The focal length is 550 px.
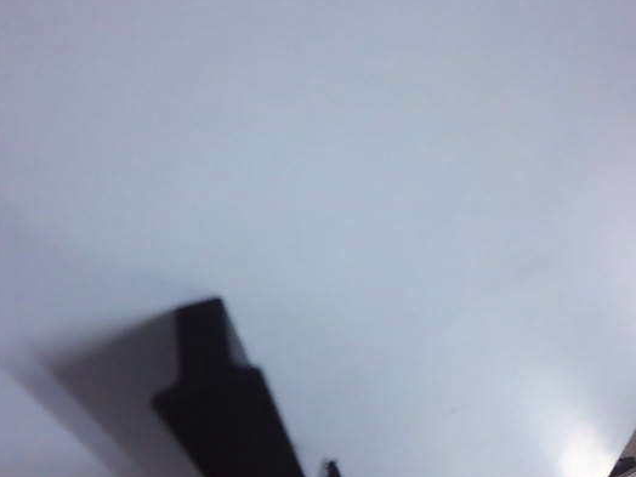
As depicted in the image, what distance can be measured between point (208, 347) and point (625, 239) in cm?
7.7

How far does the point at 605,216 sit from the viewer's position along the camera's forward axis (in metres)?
0.10

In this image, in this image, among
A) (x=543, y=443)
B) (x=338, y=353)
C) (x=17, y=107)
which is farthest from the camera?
(x=543, y=443)

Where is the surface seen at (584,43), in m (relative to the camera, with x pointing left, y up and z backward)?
(-0.036, 0.026, -0.074)

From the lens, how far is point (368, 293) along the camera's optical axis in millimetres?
87

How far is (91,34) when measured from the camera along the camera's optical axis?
5.7cm

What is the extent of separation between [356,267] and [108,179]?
0.04 metres

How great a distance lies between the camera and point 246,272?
0.08 m

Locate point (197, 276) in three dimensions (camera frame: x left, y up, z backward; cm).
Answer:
(1.6, -0.5, -7.5)

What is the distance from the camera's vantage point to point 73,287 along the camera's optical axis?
0.07 meters

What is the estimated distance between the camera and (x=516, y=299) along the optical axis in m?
0.10

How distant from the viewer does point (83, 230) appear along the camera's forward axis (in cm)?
6.7

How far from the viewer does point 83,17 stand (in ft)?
0.18

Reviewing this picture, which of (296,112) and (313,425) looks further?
(313,425)

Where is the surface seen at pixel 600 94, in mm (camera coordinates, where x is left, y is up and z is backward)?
(-41, 21, -80)

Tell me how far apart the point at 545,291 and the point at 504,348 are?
15mm

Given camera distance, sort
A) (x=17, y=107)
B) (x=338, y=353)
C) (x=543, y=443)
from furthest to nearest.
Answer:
(x=543, y=443)
(x=338, y=353)
(x=17, y=107)

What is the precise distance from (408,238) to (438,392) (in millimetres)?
42

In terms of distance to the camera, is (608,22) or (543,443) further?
(543,443)

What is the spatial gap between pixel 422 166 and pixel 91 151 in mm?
42

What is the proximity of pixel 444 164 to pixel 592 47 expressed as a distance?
0.03 m

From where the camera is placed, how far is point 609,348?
0.12m
